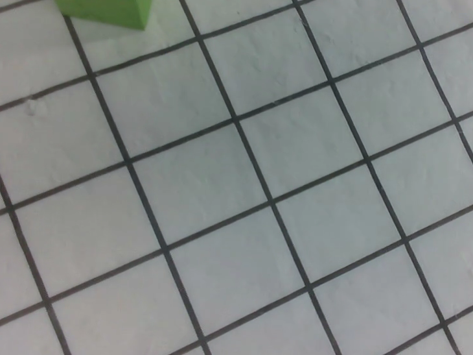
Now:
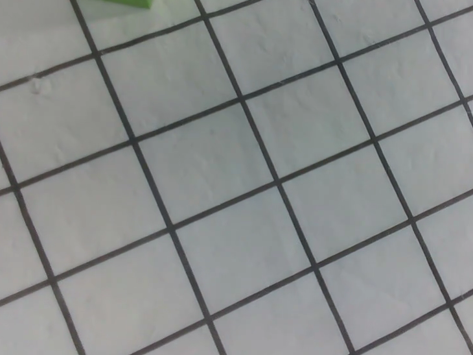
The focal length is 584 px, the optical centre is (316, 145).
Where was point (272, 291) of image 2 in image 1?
[266, 311]
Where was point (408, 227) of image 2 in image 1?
[401, 247]
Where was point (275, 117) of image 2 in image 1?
[269, 138]
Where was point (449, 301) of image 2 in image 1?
[443, 321]
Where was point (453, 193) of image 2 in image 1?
[446, 212]
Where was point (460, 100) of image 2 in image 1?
[451, 120]
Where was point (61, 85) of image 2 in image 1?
[56, 107]
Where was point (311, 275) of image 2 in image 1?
[305, 295]
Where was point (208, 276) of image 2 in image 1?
[203, 297]
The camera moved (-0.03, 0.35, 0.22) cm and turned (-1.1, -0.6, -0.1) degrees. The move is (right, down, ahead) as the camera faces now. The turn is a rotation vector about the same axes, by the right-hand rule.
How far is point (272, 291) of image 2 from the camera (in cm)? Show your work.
In image 1: (266, 311)
Lens distortion: small
Without the rotation = (266, 311) rotated by (1.1, 0.6, 0.1) degrees = (272, 299)
Disparity in y = 299 - 291 = 8 px, too small to triangulate
Estimated depth ≈ 23.7 cm
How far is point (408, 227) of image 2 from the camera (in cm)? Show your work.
In image 1: (401, 247)
Lens distortion: small
Without the rotation = (401, 247) rotated by (1.1, 0.6, 0.1) degrees = (407, 236)
Disparity in y = 236 - 227 = 9 px, too small to triangulate
Estimated depth ≈ 25.2 cm
